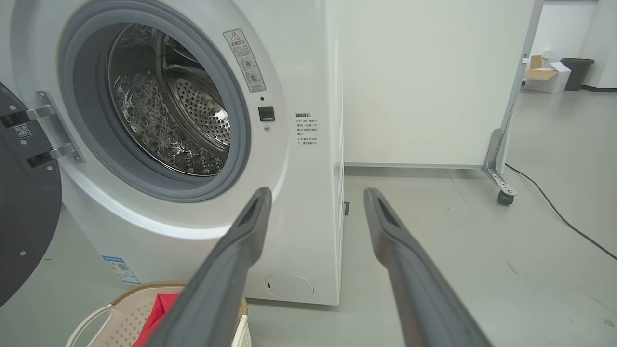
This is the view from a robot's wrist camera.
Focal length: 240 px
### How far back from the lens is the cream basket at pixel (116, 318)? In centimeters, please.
That's 40.4 cm.

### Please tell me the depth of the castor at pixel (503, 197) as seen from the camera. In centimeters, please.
75.6 cm.

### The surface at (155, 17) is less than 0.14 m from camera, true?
No

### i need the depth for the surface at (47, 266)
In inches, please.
The depth is 26.3 in.

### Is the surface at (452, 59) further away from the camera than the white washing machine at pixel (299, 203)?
Yes

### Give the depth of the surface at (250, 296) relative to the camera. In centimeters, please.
About 51.0 cm.

